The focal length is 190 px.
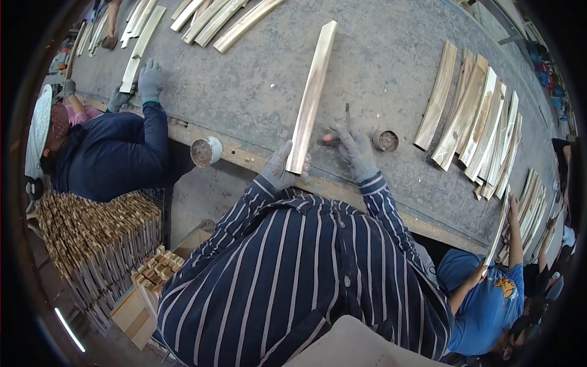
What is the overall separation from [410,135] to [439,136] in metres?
0.102

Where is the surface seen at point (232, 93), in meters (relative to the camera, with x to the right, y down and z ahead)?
(-0.175, -0.253, 0.456)

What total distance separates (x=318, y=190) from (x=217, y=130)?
32.9 cm

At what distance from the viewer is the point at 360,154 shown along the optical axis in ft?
1.159

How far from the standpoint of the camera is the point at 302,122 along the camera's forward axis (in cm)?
39.0

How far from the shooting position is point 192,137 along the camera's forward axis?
19.75 inches

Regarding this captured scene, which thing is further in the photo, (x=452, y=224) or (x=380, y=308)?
(x=452, y=224)

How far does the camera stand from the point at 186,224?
155.4cm

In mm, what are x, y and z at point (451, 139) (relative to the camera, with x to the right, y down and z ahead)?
(428, -124, 372)

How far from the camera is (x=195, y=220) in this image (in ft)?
5.030

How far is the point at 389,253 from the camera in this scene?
0.210 m

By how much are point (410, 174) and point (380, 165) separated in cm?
10.0

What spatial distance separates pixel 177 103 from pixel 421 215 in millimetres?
836

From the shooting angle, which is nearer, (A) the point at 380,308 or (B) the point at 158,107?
(A) the point at 380,308

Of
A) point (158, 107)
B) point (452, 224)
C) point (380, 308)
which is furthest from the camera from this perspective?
point (452, 224)

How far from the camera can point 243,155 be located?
0.495m

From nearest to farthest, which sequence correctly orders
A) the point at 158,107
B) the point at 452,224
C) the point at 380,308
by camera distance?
the point at 380,308, the point at 158,107, the point at 452,224

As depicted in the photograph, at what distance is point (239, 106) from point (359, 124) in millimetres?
322

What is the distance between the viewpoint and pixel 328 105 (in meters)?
0.449

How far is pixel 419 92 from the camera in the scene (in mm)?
396

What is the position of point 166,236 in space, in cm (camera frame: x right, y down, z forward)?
(-134.1, 53.9, 155.7)

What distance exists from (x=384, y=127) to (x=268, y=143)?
0.309 m
